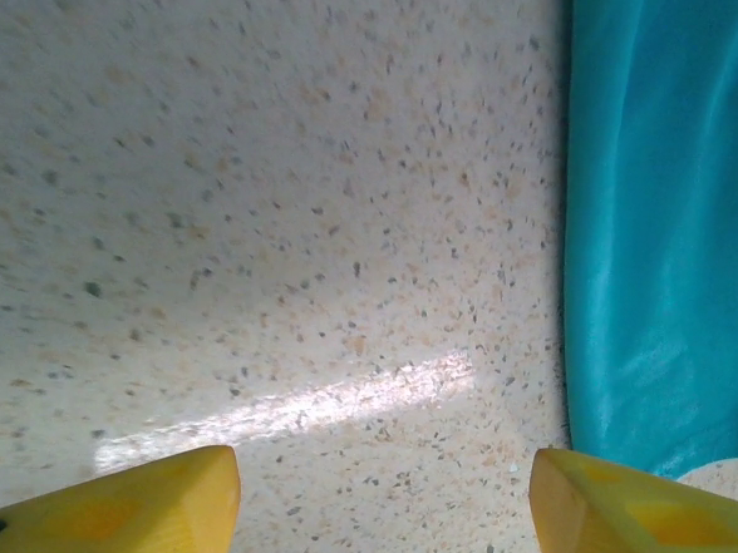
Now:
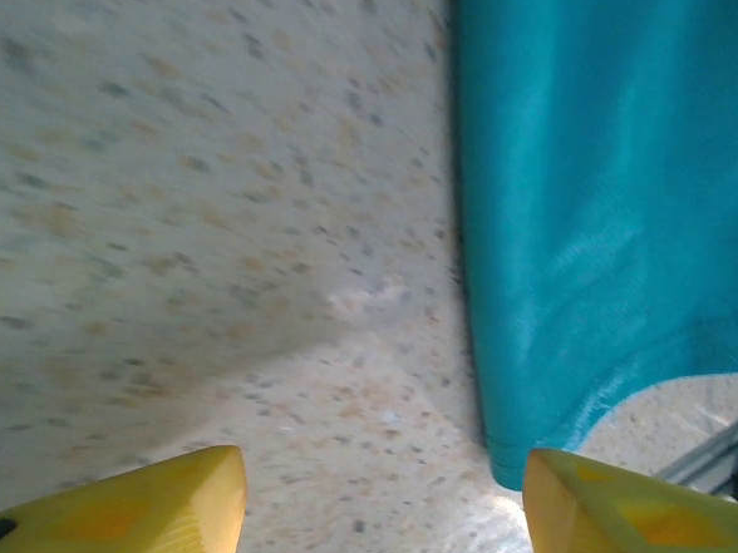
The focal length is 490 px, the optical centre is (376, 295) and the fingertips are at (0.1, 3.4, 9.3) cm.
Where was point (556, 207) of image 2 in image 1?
[622, 331]
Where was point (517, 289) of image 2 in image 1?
[598, 384]
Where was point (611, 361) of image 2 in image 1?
[672, 442]
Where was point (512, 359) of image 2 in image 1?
[595, 434]
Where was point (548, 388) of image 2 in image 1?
[623, 458]
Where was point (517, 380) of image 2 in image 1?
[599, 450]
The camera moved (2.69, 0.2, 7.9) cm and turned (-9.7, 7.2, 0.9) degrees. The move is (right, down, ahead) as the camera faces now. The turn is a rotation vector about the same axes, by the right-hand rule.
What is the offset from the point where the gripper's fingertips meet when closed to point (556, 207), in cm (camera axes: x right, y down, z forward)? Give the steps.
In image 1: (622, 331)
Lens distortion: small
Corrected for the turn = (622, 331) rotated by (9.7, -7.2, -0.9) degrees = (549, 245)
Shift in y = 245 − 207 = 38 px
Pixels from centre = 245 − 295 = -50 px
Depth = (focal length × move down − pixels from centre × move ahead) / shift = (490 × 0.2 − (-50) × 7.9) / 38 = (98 − (-395)) / 38 = 493 / 38 = 13.0 cm
Right of the camera = (x − centre x) × depth / focal length = (556 − 376) × 13.0 / 490 = 4.8 cm
Down from the camera = (y − centre y) × depth / focal length = (207 − 295) × 13.0 / 490 = -2.3 cm
From the fingertips = (right, down, depth) − fingertips = (4.8, -2.3, 13.0) − (0.1, 3.4, 9.3) = (4.7, -5.7, 3.7) cm
Would closing now pinch that exact spot? no
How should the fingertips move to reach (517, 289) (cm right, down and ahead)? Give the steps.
In image 1: (598, 384)
Lens distortion: small
Corrected for the turn = (598, 384) rotated by (9.7, -7.2, -0.9) degrees = (525, 295)
Shift in x = 525 − 517 = 8 px, too small to triangulate
Depth by eye ≈ 12.9 cm
Right of the camera = (x − centre x) × depth / focal length = (517 − 376) × 12.9 / 490 = 3.7 cm
Down from the camera = (y − centre y) × depth / focal length = (289 − 295) × 12.9 / 490 = -0.2 cm
From the fingertips = (right, down, depth) − fingertips = (3.7, -0.2, 12.9) − (0.1, 3.4, 9.3) = (3.6, -3.6, 3.6) cm
Would closing now pinch that exact spot? no
